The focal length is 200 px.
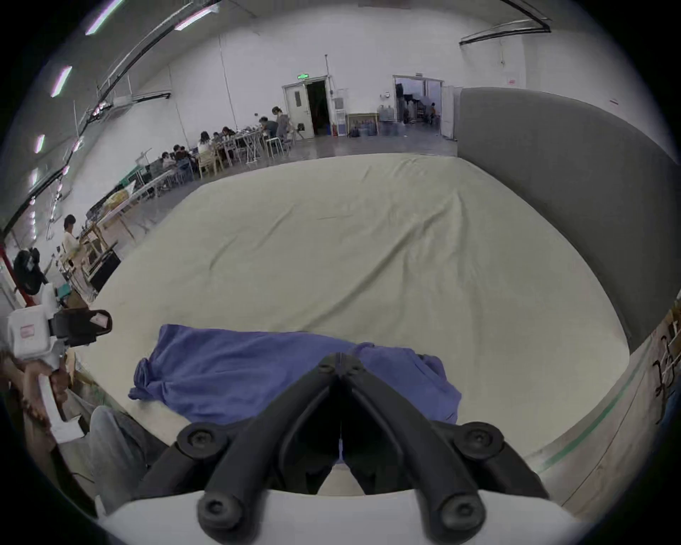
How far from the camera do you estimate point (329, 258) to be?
435mm

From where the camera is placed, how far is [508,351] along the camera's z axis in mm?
231

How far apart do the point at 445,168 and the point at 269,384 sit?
1.11 meters

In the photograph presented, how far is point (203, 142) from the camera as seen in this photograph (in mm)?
3538

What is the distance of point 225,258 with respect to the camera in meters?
0.48

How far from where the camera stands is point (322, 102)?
5.17 meters

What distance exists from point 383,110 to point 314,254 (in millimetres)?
6754

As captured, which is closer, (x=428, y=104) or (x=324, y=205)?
(x=324, y=205)

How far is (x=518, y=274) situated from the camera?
0.33 metres

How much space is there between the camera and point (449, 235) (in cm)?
45.0

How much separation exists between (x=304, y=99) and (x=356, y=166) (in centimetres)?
669.8

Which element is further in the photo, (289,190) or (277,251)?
(289,190)

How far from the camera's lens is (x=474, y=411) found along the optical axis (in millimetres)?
187

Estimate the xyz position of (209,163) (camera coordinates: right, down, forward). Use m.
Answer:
(-3.372, -2.813, 3.976)

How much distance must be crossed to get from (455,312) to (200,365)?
17.41 inches

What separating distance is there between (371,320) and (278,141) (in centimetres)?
540.4

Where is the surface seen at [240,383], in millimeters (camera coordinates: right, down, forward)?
(-145, 160, 242)

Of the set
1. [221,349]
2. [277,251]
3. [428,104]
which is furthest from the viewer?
[428,104]

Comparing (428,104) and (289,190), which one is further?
(428,104)

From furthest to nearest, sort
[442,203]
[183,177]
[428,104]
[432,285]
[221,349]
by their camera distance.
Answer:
[428,104], [183,177], [442,203], [432,285], [221,349]

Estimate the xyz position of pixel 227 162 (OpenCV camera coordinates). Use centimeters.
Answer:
(-319.3, -314.0, 460.7)

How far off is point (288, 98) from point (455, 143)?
5.47 meters

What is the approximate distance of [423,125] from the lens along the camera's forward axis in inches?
234.52
